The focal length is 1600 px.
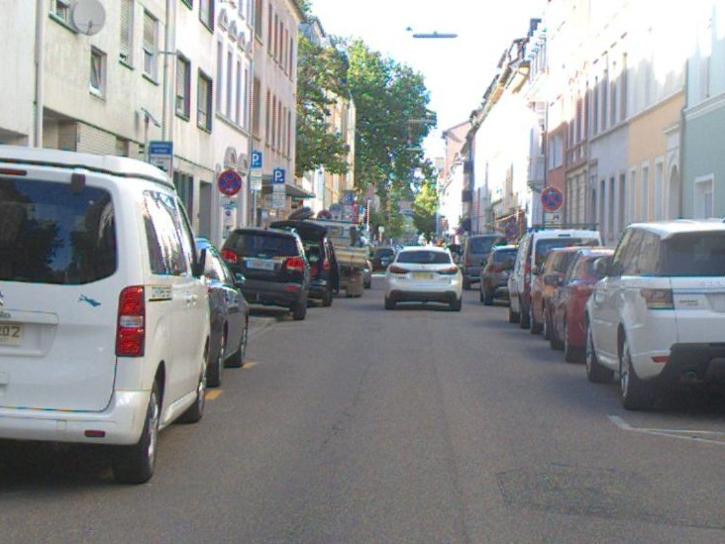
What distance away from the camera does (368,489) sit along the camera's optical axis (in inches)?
388

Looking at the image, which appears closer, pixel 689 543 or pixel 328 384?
pixel 689 543

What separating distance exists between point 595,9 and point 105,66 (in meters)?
26.7

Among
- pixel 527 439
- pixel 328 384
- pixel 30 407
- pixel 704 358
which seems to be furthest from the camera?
pixel 328 384

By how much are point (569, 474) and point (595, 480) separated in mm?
290

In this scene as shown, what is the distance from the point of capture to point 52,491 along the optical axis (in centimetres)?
990

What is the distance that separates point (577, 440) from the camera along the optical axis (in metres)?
12.3

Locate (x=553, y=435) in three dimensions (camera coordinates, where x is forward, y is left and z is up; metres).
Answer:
(12.57, -1.50, -1.22)

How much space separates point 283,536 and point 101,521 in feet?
3.66

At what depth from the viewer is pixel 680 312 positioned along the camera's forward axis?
46.9ft

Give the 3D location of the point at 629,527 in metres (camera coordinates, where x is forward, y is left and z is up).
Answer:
(8.67, -1.45, -1.33)

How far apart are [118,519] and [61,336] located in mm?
1248

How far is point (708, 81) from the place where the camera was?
1338 inches

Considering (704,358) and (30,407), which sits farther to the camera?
(704,358)

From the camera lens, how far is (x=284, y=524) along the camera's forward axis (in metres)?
8.66

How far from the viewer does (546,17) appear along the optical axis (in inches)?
2753

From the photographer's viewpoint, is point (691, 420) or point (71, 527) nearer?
point (71, 527)

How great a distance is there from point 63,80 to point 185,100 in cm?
1491

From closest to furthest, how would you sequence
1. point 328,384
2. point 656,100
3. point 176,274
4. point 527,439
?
1. point 176,274
2. point 527,439
3. point 328,384
4. point 656,100

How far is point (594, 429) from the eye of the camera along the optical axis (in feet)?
42.9

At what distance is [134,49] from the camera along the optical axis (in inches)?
1319

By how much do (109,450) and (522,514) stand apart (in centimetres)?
272

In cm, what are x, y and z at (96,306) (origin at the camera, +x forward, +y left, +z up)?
(958, 157, -20)
